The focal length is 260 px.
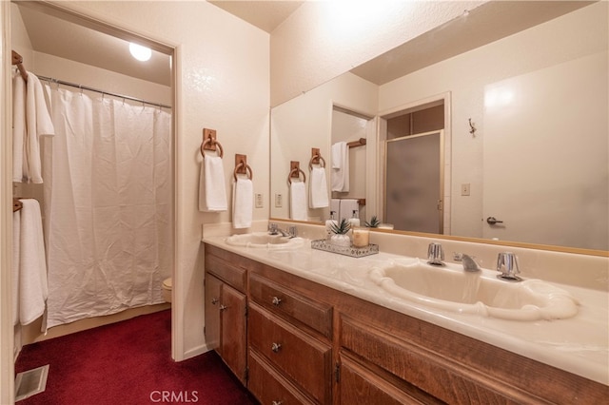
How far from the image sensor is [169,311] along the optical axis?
97.7 inches

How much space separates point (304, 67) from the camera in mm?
1788

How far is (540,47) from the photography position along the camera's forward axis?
88 cm

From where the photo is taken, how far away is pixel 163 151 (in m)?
2.48

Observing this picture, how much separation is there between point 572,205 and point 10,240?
224 cm

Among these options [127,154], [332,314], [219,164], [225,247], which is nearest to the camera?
[332,314]

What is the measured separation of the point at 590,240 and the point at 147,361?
2.28m

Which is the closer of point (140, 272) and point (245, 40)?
point (245, 40)

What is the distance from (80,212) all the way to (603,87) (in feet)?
10.00

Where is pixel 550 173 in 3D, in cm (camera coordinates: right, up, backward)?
(84, 10, -87)

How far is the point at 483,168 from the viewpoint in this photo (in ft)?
3.35

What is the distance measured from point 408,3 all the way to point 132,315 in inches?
121

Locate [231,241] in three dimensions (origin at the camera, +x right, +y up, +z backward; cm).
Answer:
(-43, -24, -152)

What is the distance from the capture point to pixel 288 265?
100 cm

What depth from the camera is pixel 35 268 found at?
144 cm

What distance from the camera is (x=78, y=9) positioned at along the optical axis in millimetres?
1303

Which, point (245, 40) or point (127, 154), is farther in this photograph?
point (127, 154)

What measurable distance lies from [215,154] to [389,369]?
1.57 meters

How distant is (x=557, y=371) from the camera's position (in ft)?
1.44

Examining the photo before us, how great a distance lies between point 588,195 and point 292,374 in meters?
1.18

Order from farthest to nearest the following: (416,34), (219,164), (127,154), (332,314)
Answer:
(127,154)
(219,164)
(416,34)
(332,314)

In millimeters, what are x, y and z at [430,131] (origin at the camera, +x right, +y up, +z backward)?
(572, 322, -1159)

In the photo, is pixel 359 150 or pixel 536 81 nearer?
pixel 536 81
